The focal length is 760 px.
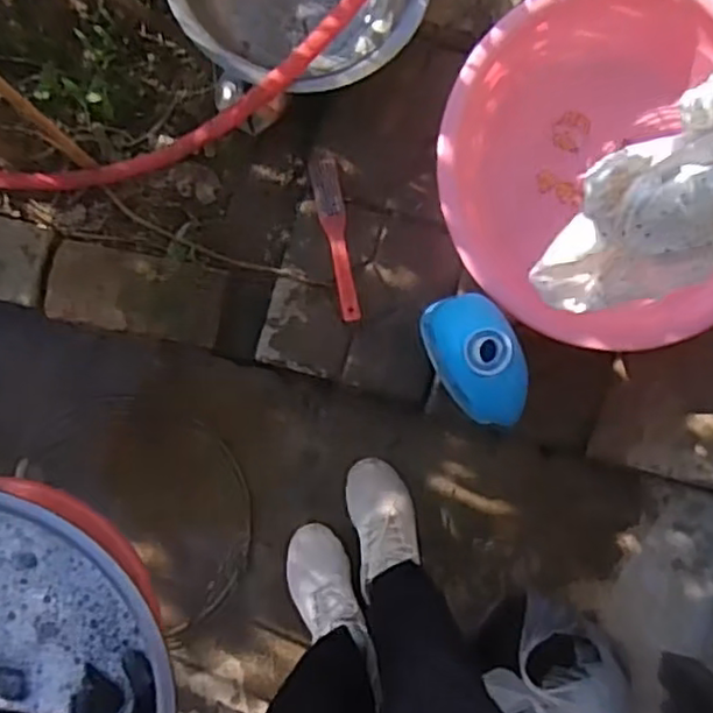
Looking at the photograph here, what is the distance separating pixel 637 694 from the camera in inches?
44.19

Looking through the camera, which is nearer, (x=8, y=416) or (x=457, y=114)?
(x=457, y=114)

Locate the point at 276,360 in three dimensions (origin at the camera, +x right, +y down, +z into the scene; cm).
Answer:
(-11.2, 0.6, 107.3)

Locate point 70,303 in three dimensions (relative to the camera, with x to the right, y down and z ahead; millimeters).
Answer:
(-381, -71, 1025)

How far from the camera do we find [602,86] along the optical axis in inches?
39.47

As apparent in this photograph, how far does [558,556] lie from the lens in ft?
3.744

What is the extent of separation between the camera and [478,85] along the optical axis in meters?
0.924

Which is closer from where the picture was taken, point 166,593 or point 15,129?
point 15,129

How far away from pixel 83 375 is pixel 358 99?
22.13 inches

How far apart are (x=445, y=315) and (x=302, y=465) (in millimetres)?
359

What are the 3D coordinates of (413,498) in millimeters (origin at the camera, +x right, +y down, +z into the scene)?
(84, 209, 1122)

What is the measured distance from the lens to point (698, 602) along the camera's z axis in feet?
3.625

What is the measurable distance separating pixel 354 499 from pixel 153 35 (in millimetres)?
709

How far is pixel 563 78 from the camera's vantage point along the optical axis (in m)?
0.986

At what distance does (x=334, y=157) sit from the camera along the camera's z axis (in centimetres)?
107.7

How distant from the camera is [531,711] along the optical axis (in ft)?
3.282

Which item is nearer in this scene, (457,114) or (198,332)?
(457,114)

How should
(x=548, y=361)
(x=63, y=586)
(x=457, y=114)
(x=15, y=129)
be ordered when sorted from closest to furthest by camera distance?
(x=63, y=586)
(x=457, y=114)
(x=15, y=129)
(x=548, y=361)

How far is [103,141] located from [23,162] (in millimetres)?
107

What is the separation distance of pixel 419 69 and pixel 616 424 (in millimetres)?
575

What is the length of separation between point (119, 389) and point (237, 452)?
0.196 metres

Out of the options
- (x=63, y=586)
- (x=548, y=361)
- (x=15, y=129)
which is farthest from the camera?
(x=548, y=361)

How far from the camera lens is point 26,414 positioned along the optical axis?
1121 millimetres
